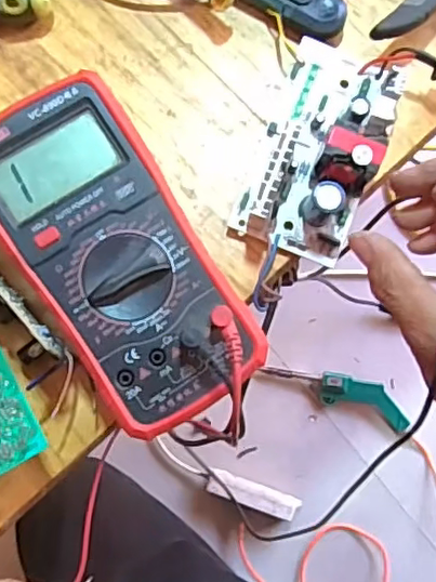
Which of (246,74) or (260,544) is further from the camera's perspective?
(260,544)

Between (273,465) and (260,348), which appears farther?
(273,465)

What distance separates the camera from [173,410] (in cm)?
32.9

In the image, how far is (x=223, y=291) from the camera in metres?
0.335

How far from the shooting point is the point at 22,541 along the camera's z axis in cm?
69.2

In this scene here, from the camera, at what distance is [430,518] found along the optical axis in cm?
84.2

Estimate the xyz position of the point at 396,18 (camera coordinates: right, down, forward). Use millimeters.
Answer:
(103, -157, 368)

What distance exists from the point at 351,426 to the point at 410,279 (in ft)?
2.010

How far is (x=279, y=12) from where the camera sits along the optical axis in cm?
38.7

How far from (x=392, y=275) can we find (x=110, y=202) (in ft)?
0.480

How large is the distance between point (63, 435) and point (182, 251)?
12.3 centimetres

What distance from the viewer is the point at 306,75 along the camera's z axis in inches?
14.99

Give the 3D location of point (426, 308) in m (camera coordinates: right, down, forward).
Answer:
(0.096, 0.008, 0.294)

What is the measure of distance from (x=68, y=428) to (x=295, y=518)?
575 millimetres

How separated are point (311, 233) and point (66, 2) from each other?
21.0 centimetres

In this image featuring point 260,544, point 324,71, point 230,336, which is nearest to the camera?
point 230,336

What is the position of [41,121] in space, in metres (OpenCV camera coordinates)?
(-0.091, -0.088, 0.339)

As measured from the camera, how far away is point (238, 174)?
386 millimetres

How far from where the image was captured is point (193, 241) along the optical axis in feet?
1.112

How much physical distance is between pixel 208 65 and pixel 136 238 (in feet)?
0.437

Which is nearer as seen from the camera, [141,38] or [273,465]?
[141,38]

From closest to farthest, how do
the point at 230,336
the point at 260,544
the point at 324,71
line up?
the point at 230,336
the point at 324,71
the point at 260,544

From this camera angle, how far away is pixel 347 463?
0.874 metres
